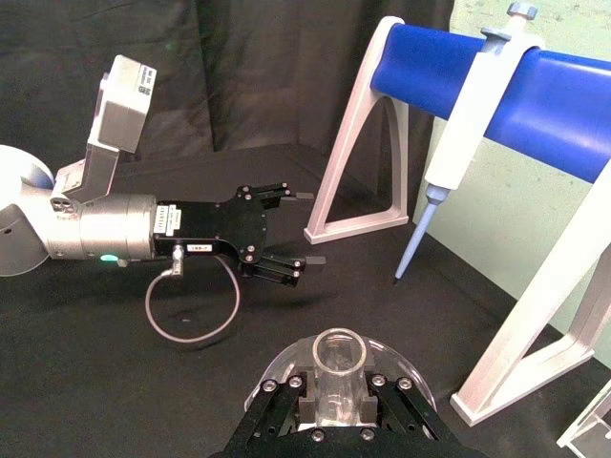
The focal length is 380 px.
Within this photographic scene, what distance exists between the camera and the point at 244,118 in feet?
2.51

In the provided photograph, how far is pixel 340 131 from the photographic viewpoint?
0.46 m

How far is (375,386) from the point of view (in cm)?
13.9

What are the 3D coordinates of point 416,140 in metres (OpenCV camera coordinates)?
(0.249, -0.199, 0.836)

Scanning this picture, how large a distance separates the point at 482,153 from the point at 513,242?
0.19 m

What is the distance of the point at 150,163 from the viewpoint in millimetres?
704

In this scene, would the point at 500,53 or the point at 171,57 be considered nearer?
the point at 500,53

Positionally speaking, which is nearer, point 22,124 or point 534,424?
point 534,424

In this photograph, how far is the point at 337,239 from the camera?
526 mm

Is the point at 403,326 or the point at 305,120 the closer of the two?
the point at 403,326

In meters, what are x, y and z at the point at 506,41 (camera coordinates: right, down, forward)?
(0.141, -0.132, 0.260)

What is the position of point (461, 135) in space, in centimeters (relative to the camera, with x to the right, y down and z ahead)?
(12.2, -7.3, 29.1)

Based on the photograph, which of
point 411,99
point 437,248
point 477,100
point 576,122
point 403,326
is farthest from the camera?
point 437,248

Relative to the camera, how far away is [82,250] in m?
0.30

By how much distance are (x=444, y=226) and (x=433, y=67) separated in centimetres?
62.8

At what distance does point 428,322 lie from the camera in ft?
1.34

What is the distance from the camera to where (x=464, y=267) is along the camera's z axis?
49.1 cm

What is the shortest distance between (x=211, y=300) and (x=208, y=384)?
103mm

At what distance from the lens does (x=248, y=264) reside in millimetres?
321

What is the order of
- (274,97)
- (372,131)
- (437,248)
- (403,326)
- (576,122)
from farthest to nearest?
(372,131) → (274,97) → (437,248) → (403,326) → (576,122)

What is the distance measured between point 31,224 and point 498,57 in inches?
14.37

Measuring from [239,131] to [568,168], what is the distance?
633mm

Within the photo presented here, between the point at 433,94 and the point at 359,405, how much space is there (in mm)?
298
